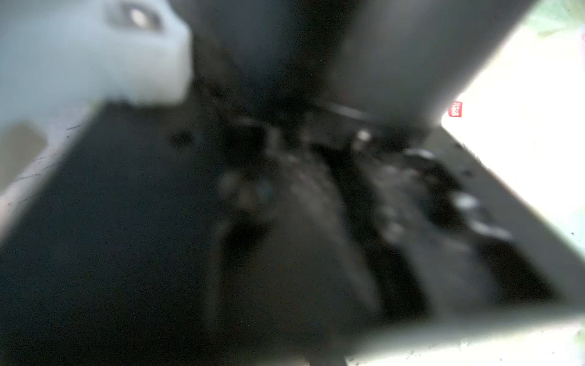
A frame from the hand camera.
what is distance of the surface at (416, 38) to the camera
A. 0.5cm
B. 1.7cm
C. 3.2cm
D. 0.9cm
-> C
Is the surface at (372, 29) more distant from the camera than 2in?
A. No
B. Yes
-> A
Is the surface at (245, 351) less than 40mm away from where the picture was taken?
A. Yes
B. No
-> A
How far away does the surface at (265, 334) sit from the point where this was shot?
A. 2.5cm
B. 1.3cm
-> A
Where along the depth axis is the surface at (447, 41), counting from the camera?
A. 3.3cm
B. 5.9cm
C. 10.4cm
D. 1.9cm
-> A
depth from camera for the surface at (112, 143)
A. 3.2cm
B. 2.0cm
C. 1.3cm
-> A
